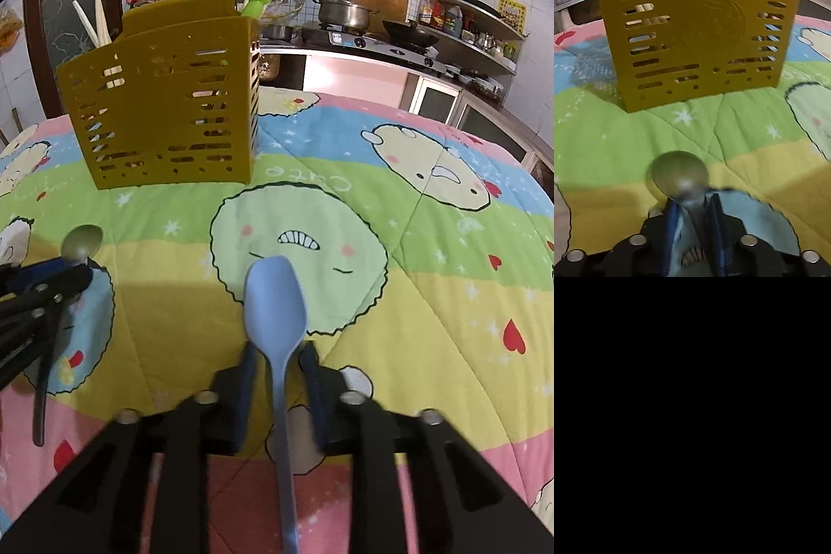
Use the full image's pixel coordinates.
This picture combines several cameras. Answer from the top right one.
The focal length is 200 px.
> Say how far the spot at pixel (654, 83) is from the yellow slotted utensil holder at pixel (699, 29). Answer in cm.
5.4
> I wonder if the spot at pixel (666, 232) is further away from the camera than the metal spoon at pixel (679, 177).
No
> Which is nearest the camera out of the yellow slotted utensil holder at pixel (699, 29) and the spot at pixel (654, 83)?
yellow slotted utensil holder at pixel (699, 29)
